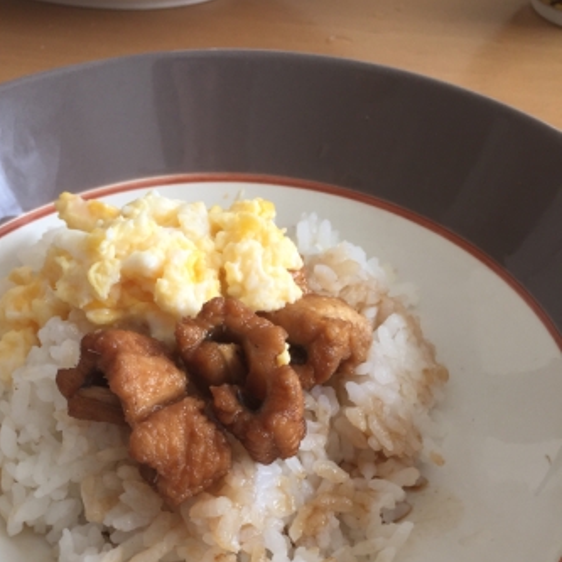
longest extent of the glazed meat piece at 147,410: 5.0 cm.
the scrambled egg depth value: 33.1 cm.
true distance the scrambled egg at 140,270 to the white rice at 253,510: 7.2 cm.
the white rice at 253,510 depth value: 32.6 cm.
